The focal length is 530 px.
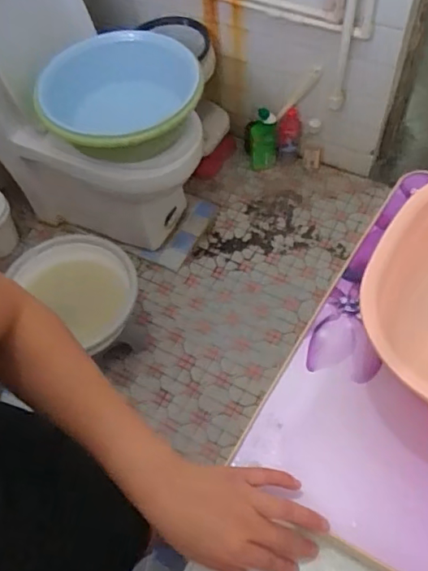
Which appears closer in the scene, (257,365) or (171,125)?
(171,125)

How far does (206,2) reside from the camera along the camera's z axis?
1637 millimetres

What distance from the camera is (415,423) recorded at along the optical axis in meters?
0.504

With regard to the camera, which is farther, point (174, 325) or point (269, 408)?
point (174, 325)

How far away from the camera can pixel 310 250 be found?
1.729 metres

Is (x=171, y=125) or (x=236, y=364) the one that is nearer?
(x=171, y=125)

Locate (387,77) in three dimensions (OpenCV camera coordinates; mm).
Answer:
(505, -605, 1558)

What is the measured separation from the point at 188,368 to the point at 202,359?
0.049 metres

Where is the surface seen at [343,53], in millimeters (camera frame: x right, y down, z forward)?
(371, -664, 1529)

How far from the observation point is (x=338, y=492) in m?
0.480

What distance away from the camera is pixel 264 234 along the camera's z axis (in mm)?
1775

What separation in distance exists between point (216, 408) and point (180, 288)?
409 millimetres

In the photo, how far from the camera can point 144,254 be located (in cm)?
174.2

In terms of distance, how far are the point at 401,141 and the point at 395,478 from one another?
1.765m

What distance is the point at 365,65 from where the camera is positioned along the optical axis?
60.62 inches

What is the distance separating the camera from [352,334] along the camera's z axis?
22.03 inches

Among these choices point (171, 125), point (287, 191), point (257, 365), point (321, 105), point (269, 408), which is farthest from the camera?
point (287, 191)

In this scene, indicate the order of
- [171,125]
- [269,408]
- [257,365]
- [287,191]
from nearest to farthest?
[269,408] → [171,125] → [257,365] → [287,191]

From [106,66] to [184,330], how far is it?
80.3cm

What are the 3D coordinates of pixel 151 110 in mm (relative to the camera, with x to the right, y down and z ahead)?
(-190, -528, 1600)

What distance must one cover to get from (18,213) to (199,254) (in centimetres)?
66.8

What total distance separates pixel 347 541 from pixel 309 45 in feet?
4.748

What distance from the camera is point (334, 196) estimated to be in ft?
6.095
